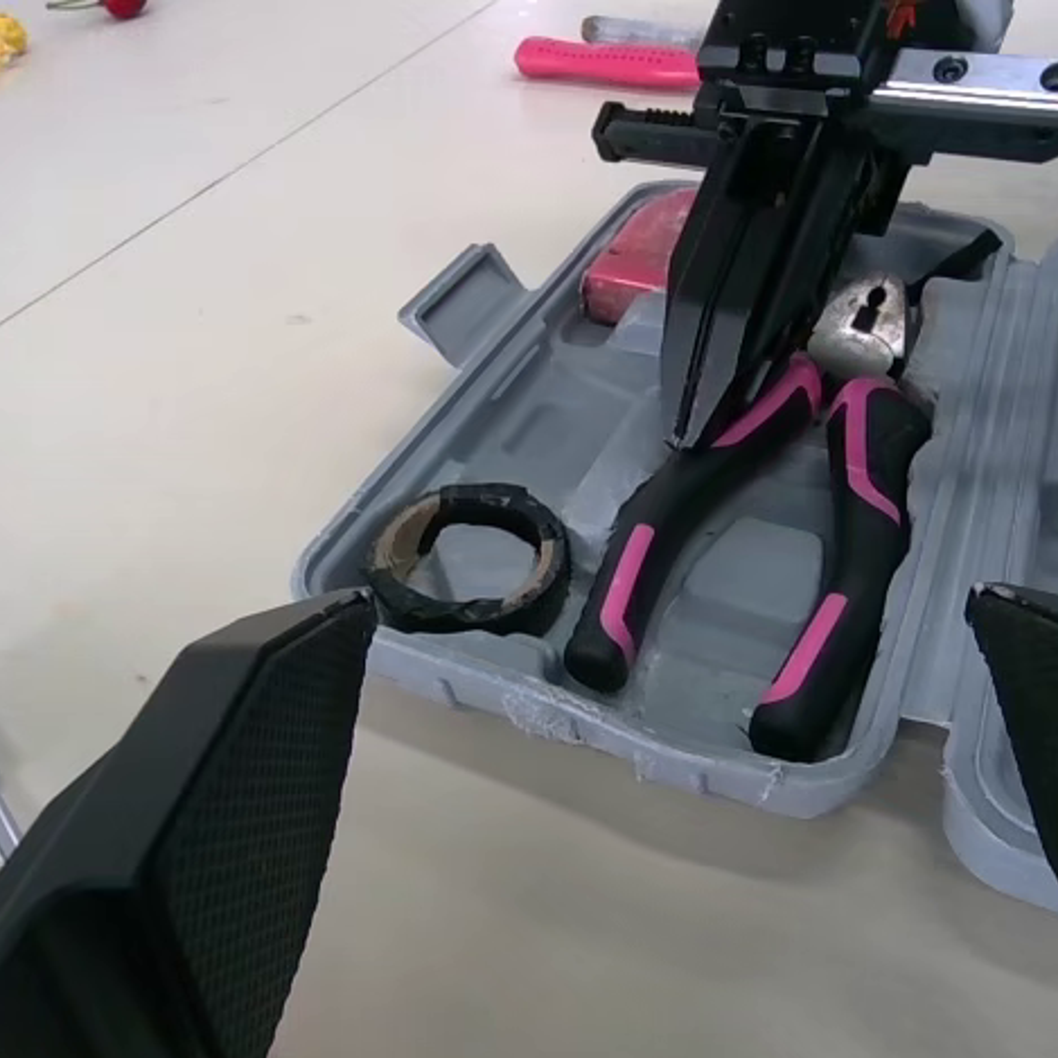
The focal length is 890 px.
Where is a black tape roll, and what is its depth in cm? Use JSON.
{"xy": [497, 506], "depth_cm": 19.2}
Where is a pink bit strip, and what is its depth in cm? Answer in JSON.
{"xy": [797, 666], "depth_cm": 15.6}
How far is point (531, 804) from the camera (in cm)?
14.8
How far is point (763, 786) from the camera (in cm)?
14.3
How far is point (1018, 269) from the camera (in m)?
0.245
